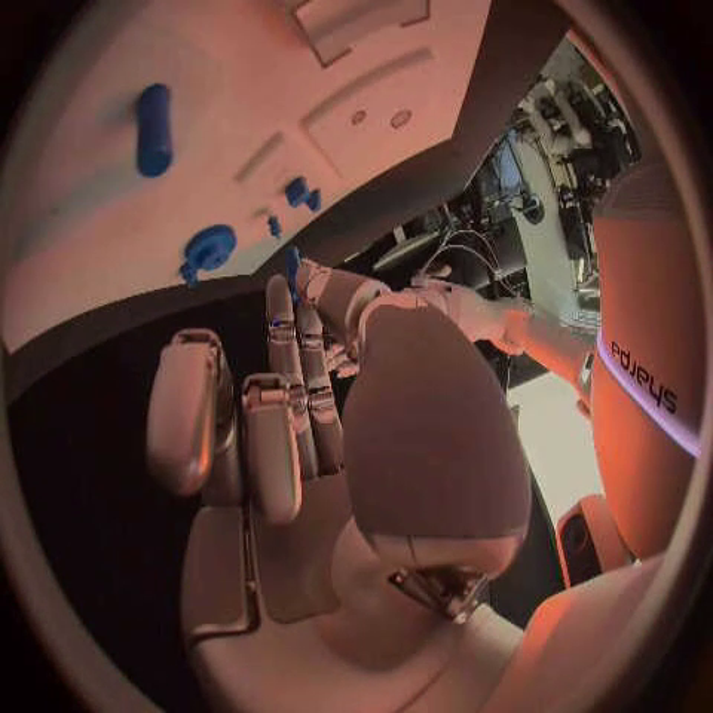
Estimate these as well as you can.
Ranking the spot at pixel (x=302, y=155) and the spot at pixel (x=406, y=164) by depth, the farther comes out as the spot at pixel (x=406, y=164).
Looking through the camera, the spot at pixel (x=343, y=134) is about 5 inches away.
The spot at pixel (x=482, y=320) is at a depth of 16 inches.
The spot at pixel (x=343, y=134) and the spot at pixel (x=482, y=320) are 16 inches apart.
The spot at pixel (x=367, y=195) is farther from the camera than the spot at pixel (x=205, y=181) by 7 inches.
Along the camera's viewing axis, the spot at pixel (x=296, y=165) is 6 inches out.
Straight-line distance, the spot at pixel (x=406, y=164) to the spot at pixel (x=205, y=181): 10 inches.
